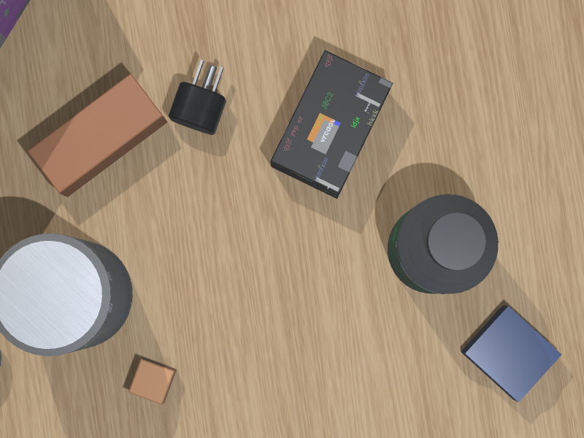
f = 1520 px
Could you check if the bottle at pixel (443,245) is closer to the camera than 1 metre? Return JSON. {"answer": true}
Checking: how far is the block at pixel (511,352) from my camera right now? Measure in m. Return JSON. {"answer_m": 0.910}
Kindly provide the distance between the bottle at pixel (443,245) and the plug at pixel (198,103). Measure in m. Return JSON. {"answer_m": 0.196}
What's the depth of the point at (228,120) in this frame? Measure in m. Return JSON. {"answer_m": 0.942}
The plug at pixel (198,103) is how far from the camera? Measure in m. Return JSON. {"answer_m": 0.910}
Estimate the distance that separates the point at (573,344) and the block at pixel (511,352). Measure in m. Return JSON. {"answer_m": 0.049}
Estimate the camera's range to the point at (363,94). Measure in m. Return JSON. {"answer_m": 0.899}
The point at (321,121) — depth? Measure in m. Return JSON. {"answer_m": 0.898}
